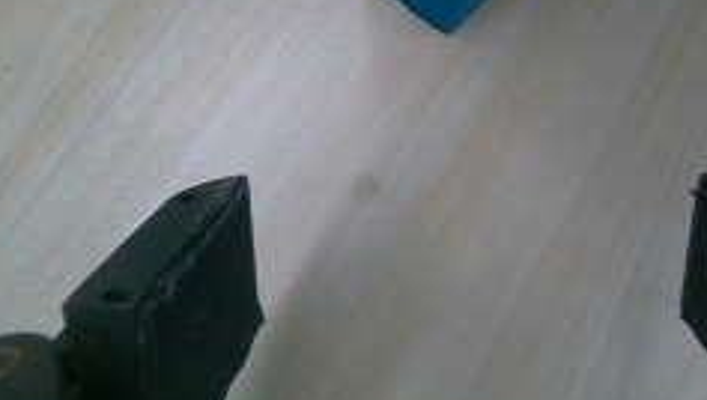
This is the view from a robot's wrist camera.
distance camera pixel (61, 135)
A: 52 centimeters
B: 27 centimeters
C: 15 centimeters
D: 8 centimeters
C: 15 centimeters
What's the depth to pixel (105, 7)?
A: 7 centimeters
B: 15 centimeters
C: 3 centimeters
B: 15 centimeters
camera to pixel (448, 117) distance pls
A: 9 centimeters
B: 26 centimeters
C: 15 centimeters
C: 15 centimeters
